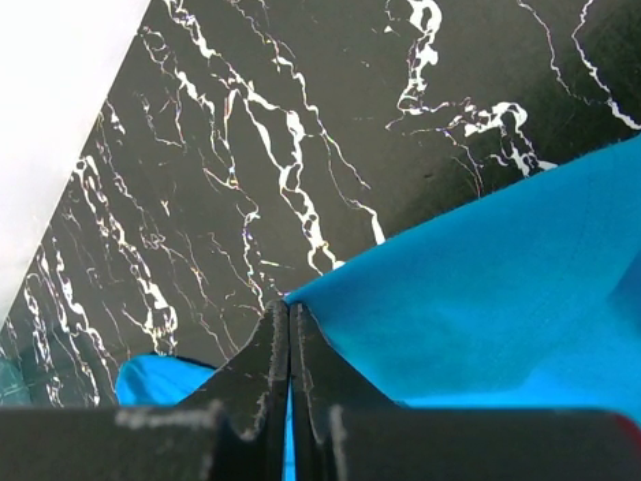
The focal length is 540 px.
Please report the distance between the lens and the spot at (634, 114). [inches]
Looks like 9.0 in.
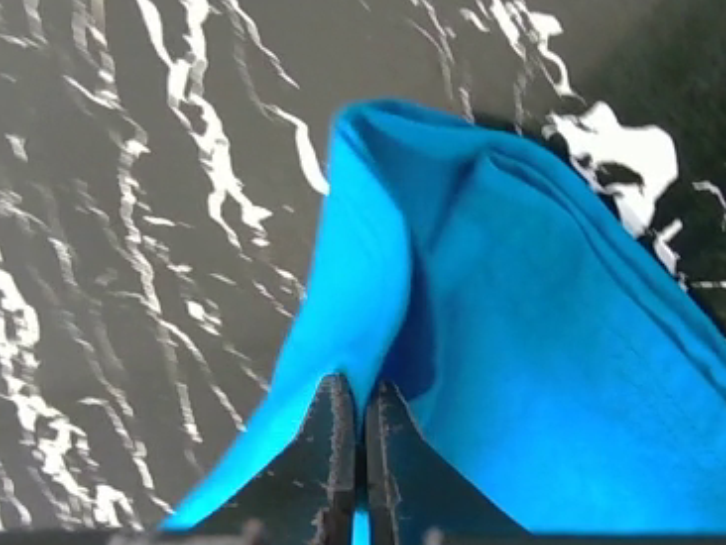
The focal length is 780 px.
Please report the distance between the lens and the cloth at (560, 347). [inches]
Looks like 8.7 in.
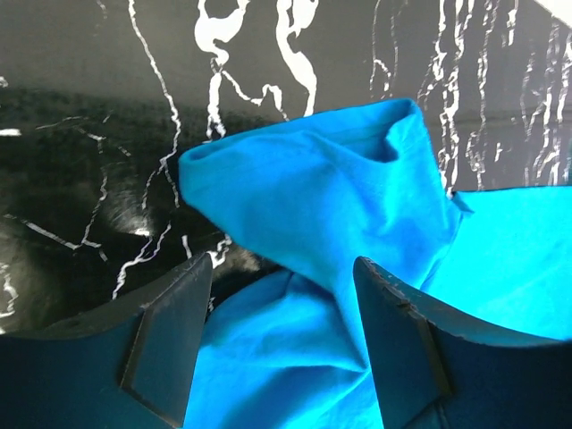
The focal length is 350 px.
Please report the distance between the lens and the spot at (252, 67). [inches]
Looks like 6.2 in.
